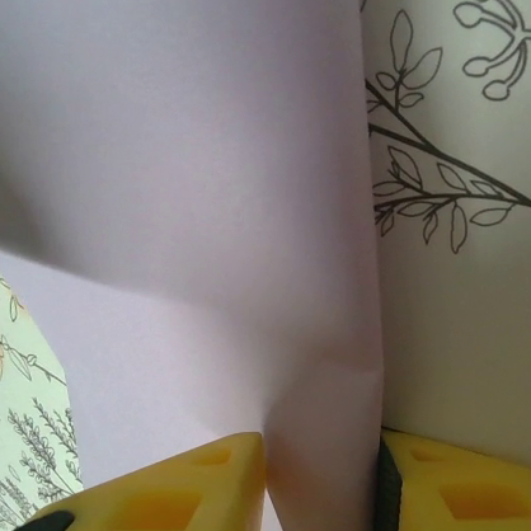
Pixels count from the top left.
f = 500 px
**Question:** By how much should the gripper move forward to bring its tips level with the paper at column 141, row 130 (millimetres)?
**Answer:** 26 millimetres

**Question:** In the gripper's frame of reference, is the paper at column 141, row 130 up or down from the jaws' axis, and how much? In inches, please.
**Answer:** Up 2.2 inches

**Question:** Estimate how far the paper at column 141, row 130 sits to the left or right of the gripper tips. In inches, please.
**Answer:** Left 1.3 inches

